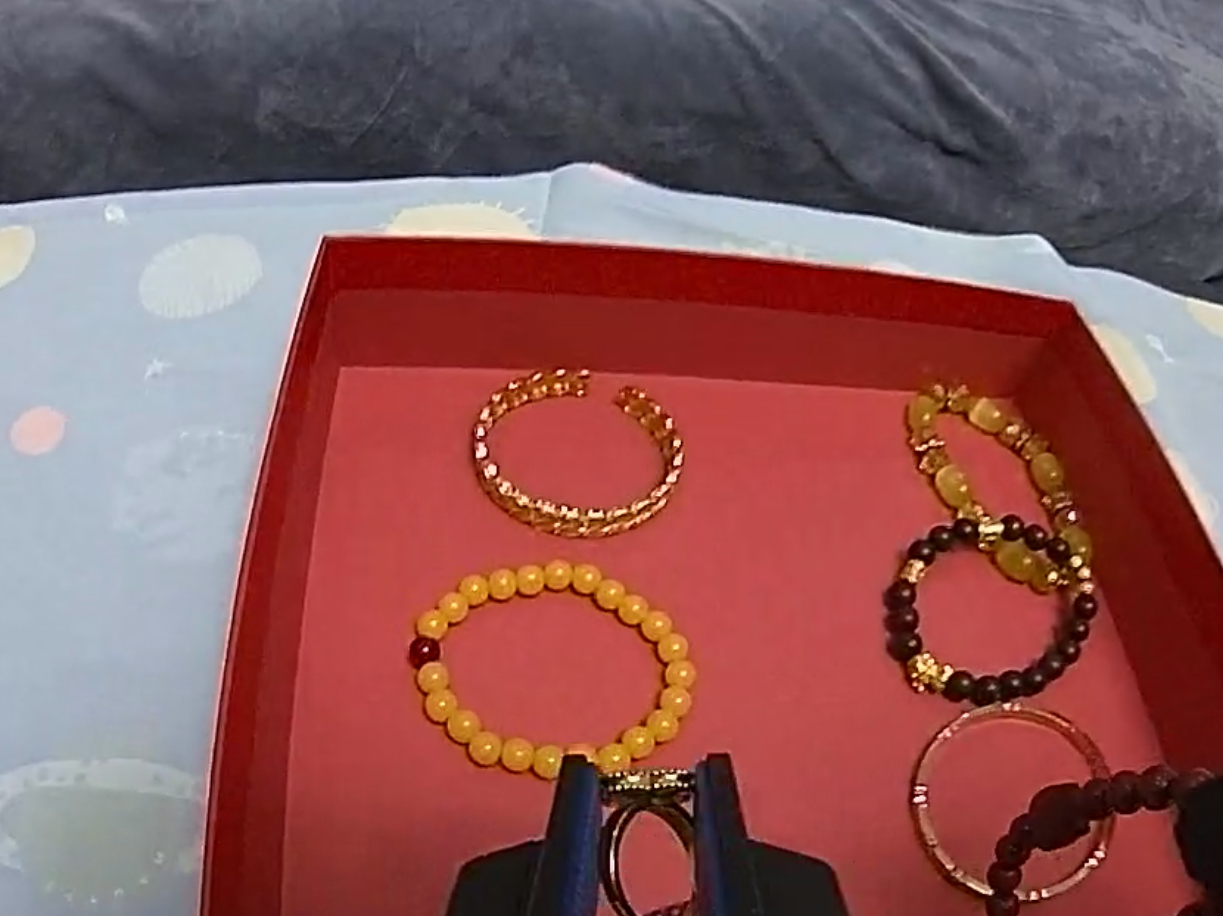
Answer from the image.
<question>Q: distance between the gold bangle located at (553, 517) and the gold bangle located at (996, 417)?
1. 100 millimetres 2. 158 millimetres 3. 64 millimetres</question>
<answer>2. 158 millimetres</answer>
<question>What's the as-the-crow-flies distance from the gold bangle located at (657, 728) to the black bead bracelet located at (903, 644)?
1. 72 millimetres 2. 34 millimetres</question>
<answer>1. 72 millimetres</answer>
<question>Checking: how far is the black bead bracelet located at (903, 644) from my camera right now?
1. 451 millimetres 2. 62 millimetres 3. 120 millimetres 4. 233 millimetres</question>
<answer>4. 233 millimetres</answer>
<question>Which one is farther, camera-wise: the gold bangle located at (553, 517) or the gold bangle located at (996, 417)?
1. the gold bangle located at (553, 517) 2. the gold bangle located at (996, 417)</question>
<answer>2. the gold bangle located at (996, 417)</answer>
